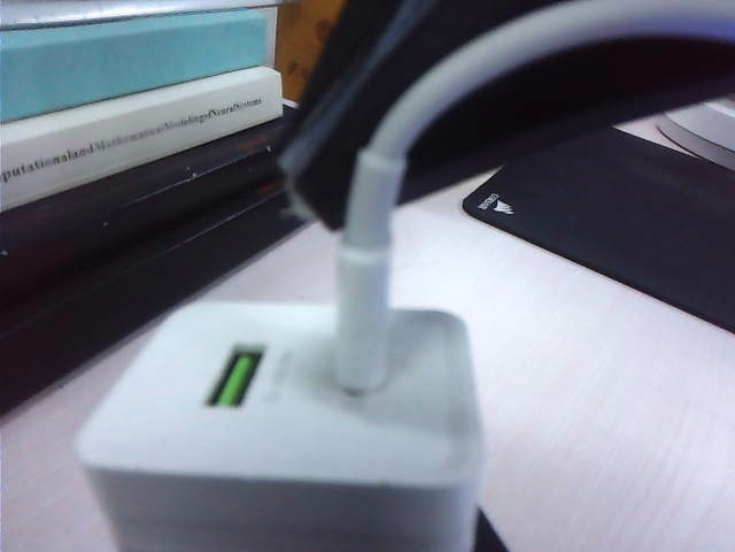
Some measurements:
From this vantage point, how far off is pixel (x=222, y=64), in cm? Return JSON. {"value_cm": 24.6}
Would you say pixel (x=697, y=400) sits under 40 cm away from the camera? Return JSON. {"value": true}
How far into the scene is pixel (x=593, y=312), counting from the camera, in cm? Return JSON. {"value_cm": 28.0}
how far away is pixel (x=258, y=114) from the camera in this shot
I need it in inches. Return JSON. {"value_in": 10.4}
